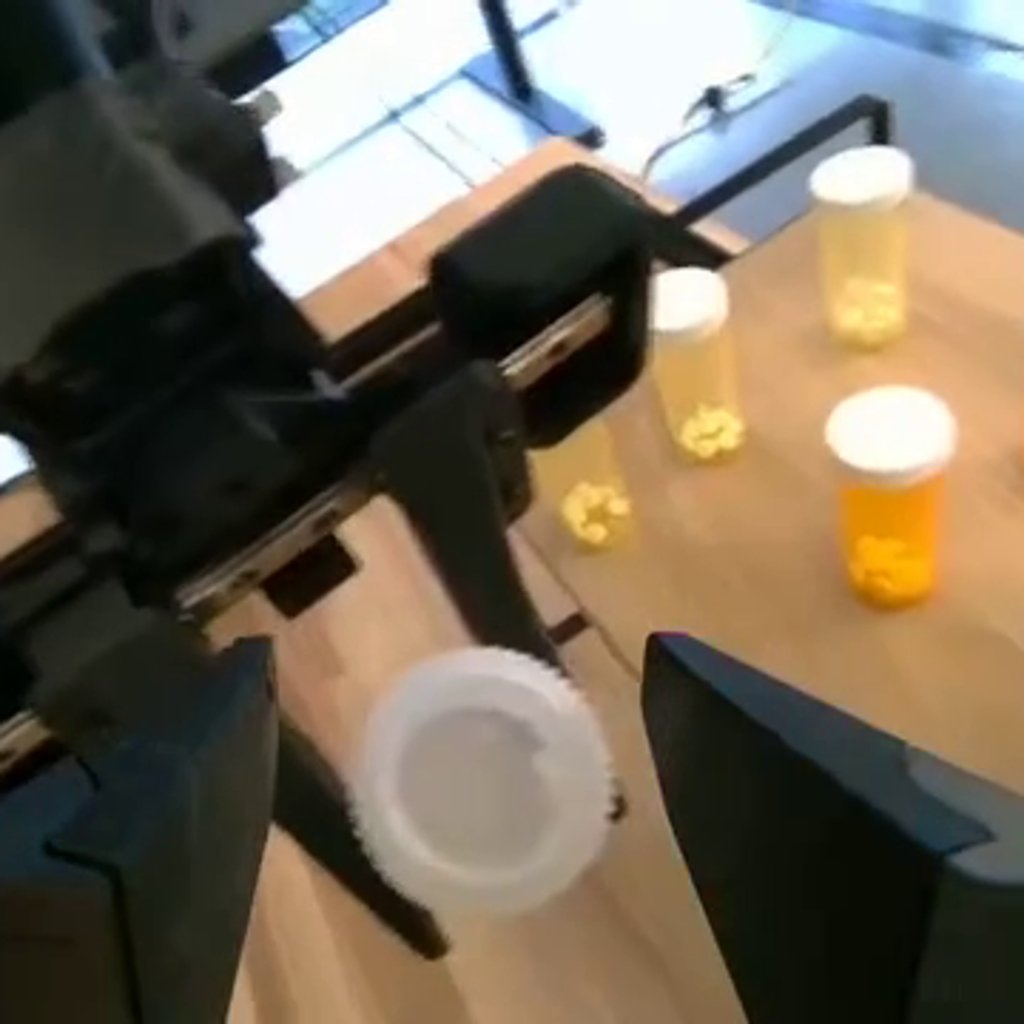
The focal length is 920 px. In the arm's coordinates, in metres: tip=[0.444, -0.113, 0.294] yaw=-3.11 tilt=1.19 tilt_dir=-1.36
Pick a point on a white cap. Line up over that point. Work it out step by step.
White cap: pixel (891, 428)
Spot straight below the gripper: (496, 698)
Error right in the image ≈ 0.078 m
Error up in the image ≈ 0.100 m
Image right, in the arm's axes = (cos(yaw), sin(yaw)) = (cos(-3.11), sin(-3.11)) = (-1.000, -0.032)
Image up, in the arm's axes = (-sin(yaw), cos(yaw)) = (0.032, -1.000)
Move = error right * image right + error up * image up = 0.078 * (-1.000, -0.032) + 0.100 * (0.032, -1.000) = (-0.075, -0.102) m
New position = tip + move = (0.444, -0.113) + (-0.075, -0.102) = (0.369, -0.215) m
Length of the move = sqrt((-0.075)^2 + (-0.102)^2) = 0.127 m
Lined up to begin with (within 0.02 m)? 0.127 >= 0.02, so no
